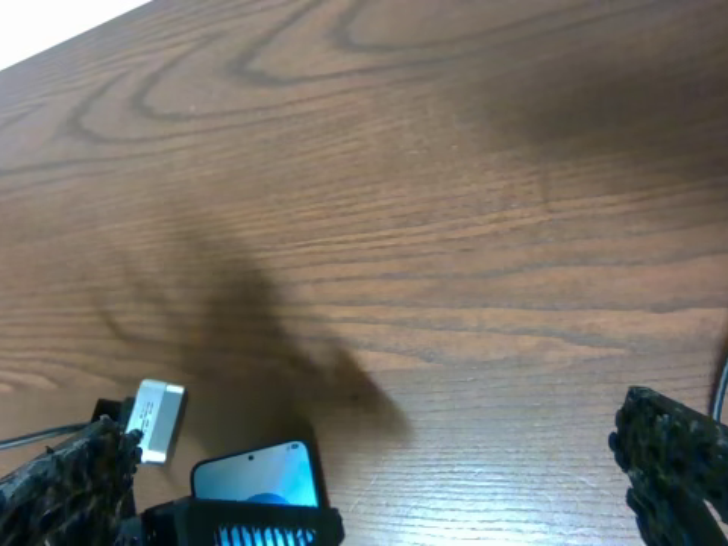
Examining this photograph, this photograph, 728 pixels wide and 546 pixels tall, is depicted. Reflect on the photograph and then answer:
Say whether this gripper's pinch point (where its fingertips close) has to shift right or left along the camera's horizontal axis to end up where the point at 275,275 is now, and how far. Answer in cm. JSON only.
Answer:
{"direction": "left", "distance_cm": 6.3}

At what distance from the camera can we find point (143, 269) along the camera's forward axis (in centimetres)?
40.9

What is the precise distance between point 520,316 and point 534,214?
0.201 feet

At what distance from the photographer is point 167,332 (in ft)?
1.280

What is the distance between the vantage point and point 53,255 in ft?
1.496

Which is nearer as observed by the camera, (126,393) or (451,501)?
(451,501)

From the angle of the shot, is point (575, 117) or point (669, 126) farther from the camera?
point (575, 117)

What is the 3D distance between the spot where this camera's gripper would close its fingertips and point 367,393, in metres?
0.229

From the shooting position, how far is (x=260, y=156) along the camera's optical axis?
378 millimetres

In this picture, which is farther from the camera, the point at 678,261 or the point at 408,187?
the point at 408,187

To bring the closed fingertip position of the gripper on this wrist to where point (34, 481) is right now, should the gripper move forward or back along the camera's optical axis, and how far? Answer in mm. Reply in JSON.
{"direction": "back", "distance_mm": 27}

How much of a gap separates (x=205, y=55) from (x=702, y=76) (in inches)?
14.21

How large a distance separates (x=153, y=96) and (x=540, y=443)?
413 mm

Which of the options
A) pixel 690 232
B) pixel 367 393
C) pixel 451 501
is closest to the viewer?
pixel 690 232

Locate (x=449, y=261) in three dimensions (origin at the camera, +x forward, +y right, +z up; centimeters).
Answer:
(31.1, 5.4, 0.7)

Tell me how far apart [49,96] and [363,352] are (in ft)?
1.412

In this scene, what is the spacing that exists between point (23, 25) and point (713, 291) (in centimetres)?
60.9

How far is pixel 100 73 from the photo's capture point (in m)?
0.464

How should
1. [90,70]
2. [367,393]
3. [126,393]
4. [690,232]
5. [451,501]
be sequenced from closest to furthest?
[690,232]
[451,501]
[367,393]
[126,393]
[90,70]

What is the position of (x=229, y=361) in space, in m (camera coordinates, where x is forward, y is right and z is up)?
(0.364, -0.100, -0.066)

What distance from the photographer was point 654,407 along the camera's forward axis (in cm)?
8.6

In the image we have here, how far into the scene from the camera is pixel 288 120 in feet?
1.223

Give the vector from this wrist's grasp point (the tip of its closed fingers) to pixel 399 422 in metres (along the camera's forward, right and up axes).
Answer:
(0.214, 0.025, -0.059)

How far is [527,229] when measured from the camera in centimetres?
29.6

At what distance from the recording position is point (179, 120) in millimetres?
416

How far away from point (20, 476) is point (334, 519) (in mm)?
200

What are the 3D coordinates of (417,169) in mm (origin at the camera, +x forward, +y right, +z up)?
(328, 36, 69)
